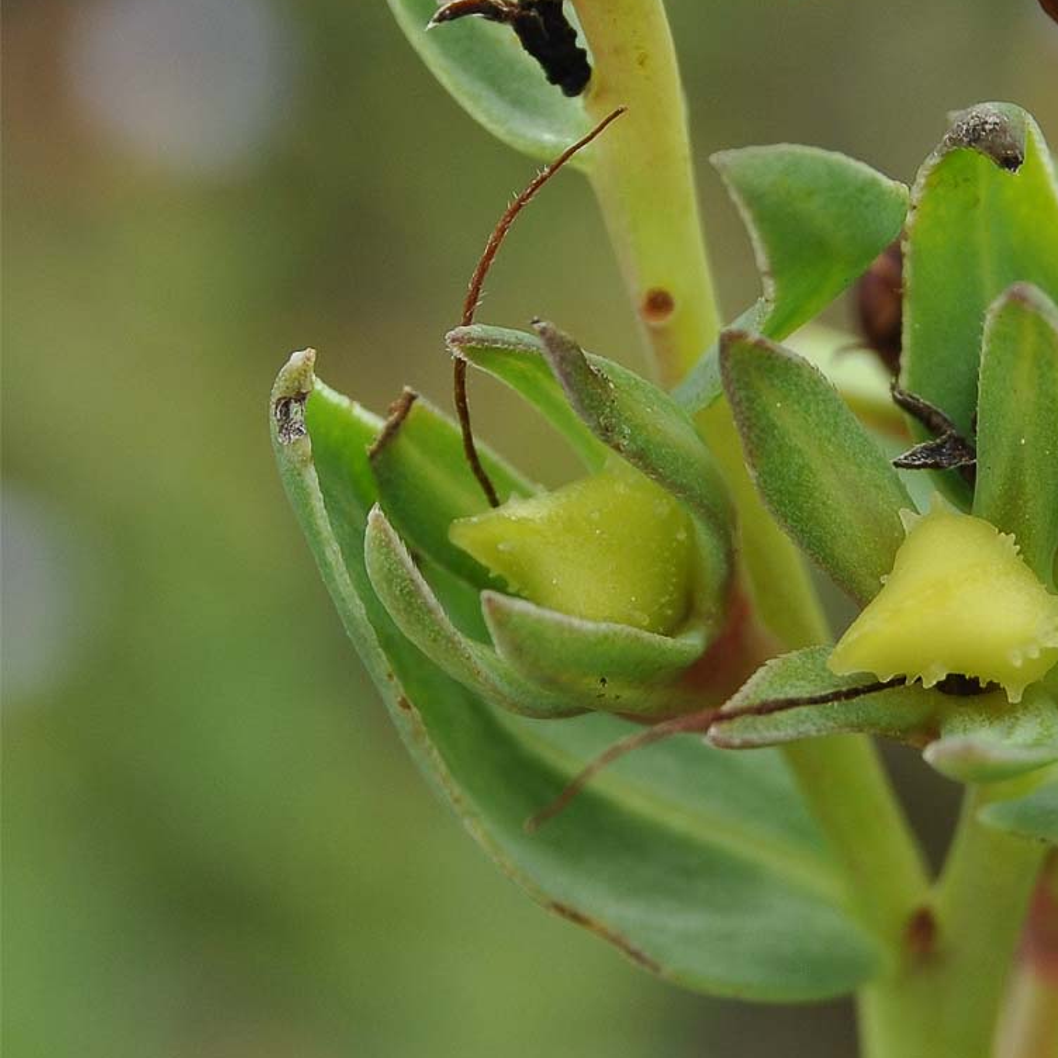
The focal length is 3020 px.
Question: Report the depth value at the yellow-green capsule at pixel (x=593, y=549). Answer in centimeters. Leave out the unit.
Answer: 7.9

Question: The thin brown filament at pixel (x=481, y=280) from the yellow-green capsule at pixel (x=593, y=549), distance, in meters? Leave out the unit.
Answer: 0.008

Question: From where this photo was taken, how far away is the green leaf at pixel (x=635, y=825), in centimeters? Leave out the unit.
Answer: 9.2

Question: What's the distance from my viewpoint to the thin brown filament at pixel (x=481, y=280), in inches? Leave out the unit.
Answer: 3.2

